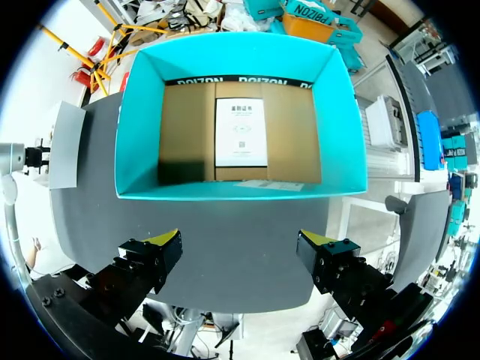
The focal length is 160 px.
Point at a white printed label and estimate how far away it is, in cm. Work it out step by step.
Pixel: (240, 132)
Edge pixels: (215, 132), (265, 132)
Apparent span = 265 - 215 = 50 px
Physical span ≈ 11.3 cm
Distance from the camera = focal length * physical span / apparent span = 160 * 11.3 / 50 = 36.2 cm
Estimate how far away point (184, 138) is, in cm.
34.1
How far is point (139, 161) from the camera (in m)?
0.256
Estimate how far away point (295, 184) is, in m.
0.299
